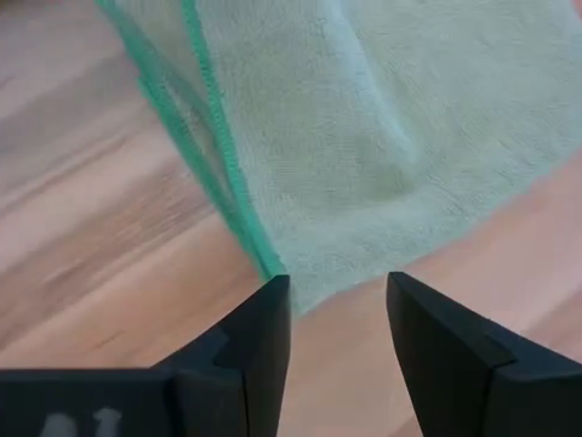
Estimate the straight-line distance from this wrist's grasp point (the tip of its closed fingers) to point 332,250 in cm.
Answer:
7.2

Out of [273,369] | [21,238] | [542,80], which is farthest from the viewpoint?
[542,80]

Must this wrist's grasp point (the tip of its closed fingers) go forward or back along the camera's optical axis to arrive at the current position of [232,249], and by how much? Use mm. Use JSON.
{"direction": "forward", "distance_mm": 73}

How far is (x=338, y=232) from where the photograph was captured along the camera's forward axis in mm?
182

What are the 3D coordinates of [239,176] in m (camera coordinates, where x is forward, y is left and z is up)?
(0.181, 0.023, 0.019)

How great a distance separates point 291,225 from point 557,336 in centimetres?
14.4

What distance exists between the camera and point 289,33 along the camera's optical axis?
178 mm

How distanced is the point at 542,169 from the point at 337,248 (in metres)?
0.113

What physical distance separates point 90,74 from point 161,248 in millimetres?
87

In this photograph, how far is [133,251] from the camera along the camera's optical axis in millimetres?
179

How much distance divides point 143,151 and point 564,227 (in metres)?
0.210

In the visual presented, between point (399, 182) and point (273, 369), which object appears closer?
point (273, 369)

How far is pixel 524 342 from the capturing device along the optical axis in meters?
0.064

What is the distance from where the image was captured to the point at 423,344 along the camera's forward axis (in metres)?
0.080

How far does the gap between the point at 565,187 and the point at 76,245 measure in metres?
0.239

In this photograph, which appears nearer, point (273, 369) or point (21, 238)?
point (273, 369)

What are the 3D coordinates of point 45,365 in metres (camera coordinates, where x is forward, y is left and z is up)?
(0.173, 0.108, -0.065)

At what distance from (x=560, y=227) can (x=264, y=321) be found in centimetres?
18.6

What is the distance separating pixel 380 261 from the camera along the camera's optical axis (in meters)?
0.184

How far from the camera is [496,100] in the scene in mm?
193

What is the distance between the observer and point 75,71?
0.601ft

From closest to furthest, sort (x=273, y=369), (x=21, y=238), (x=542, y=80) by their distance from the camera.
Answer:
(x=273, y=369) → (x=21, y=238) → (x=542, y=80)

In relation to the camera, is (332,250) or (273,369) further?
(332,250)

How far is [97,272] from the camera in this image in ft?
0.581

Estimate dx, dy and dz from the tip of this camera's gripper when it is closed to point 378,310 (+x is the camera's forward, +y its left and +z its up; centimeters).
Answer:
(7.6, -2.9, -2.3)

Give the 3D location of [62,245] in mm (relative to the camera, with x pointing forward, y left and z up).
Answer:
(177, 102, -12)

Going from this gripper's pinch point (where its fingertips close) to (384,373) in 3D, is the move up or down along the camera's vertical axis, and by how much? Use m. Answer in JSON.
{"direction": "down", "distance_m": 0.053}
